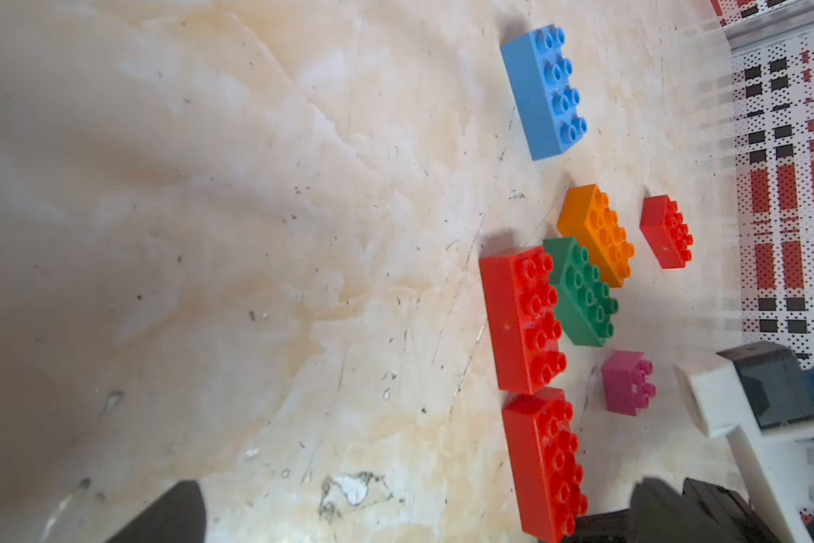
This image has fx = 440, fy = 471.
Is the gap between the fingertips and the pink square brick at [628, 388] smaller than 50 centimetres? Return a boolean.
true
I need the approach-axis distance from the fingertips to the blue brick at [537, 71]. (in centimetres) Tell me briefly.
About 19.0 centimetres.
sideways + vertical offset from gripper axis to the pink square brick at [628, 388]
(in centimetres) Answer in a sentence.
Go 14.5 centimetres right and 12.2 centimetres down.
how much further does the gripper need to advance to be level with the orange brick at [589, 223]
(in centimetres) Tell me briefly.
Roughly 18.4 centimetres.
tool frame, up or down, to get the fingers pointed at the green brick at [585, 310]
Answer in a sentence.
It's down in the gripper's frame.
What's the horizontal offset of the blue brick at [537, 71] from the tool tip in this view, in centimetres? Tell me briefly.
Approximately 6.6 centimetres right.
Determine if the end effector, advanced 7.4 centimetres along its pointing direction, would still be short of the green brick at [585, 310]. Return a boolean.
true
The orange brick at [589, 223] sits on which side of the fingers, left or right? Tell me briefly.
Right, no doubt.
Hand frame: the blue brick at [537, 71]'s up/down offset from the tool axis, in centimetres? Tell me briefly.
Around 6.4 centimetres up, I think.
